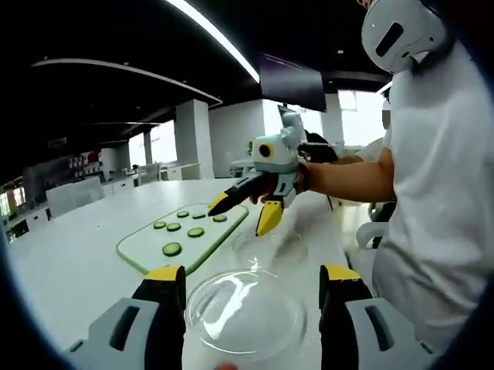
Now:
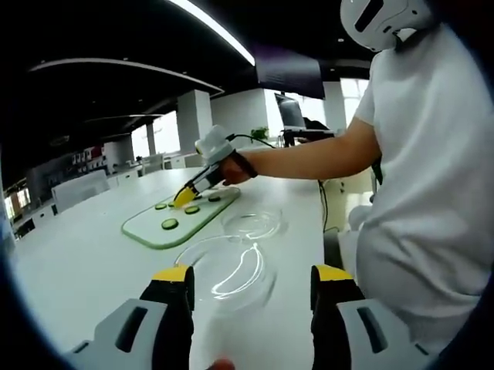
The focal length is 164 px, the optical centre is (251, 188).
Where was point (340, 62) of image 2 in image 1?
[339, 74]
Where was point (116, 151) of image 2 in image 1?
[113, 158]
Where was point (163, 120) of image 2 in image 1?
[160, 129]
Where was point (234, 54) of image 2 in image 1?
[235, 65]
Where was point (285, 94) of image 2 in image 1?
[288, 106]
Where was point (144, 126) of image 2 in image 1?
[142, 134]
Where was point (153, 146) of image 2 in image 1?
[150, 155]
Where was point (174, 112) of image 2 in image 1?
[171, 122]
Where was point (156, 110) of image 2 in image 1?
[154, 119]
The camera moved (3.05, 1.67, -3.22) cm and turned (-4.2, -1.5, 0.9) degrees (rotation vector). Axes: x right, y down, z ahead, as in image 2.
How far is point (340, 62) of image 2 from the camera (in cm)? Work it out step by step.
In image 1: (339, 74)
Lens distortion: too large to triangulate
Depth ≈ 281.1 cm
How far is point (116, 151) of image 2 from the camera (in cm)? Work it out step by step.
In image 1: (113, 158)
Lens distortion: too large to triangulate
Depth ≈ 493.6 cm
